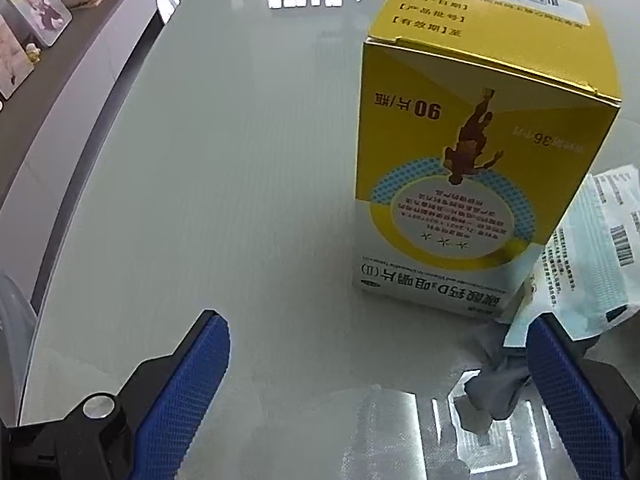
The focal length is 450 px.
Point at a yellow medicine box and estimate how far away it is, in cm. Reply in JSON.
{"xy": [490, 83], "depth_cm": 9.9}
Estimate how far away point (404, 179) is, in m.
0.13
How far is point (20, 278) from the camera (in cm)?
67.4
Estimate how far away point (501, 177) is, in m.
0.12
